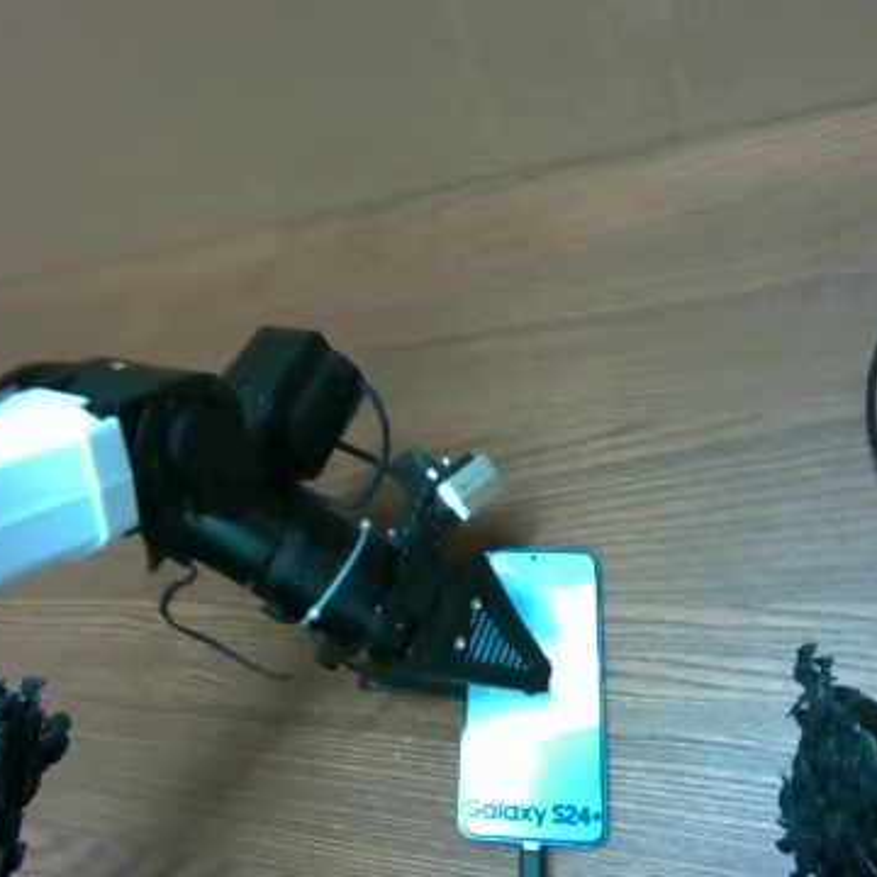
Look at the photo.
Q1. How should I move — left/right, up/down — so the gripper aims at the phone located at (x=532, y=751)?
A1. Right by 57 mm / down by 263 mm

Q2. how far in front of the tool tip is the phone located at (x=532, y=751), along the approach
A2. 247 mm

